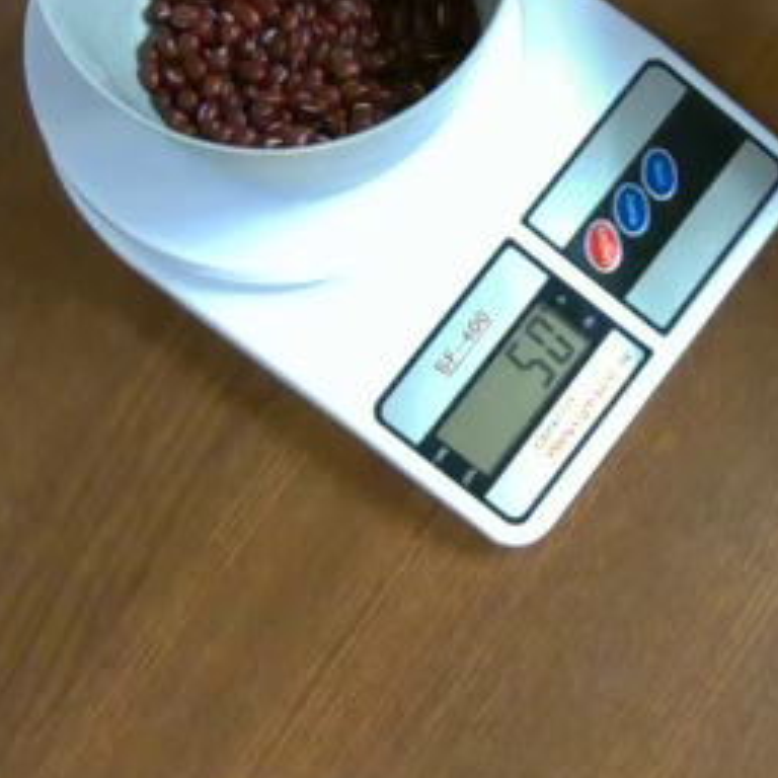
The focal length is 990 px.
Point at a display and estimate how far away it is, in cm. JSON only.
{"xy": [506, 399], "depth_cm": 29.3}
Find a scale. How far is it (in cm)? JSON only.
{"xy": [472, 296], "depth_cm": 29.3}
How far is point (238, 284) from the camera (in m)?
0.289
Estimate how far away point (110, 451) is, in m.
0.307
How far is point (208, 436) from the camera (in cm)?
30.8
